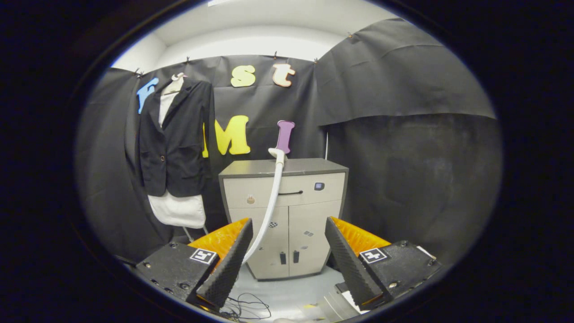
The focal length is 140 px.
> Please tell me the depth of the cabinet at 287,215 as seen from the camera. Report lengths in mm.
Close to 564 millimetres.
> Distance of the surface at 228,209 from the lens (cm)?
Roughly 51.3 centimetres.
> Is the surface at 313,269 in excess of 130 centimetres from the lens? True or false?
false
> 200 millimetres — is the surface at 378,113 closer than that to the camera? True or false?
false
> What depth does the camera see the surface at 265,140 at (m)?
Its depth is about 1.043 metres.
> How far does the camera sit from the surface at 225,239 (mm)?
About 93 millimetres.
